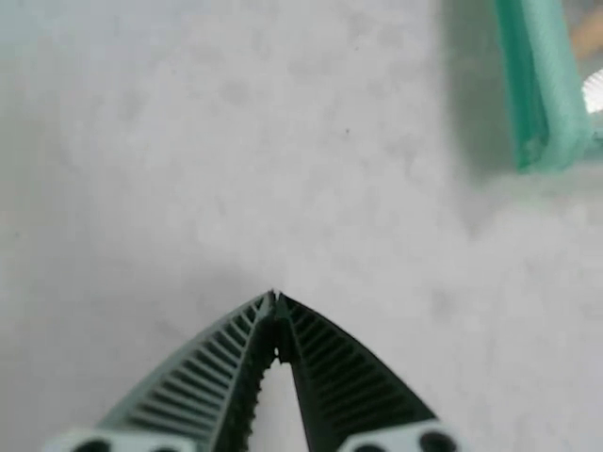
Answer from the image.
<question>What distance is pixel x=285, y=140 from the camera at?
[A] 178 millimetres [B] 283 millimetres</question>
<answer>A</answer>
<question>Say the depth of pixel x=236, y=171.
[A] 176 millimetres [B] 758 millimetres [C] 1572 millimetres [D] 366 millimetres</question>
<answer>A</answer>
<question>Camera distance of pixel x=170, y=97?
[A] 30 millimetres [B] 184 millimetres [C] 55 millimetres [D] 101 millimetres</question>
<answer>B</answer>
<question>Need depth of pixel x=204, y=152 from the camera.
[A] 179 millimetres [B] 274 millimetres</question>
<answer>A</answer>
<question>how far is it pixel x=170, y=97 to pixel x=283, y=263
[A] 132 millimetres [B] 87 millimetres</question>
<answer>B</answer>
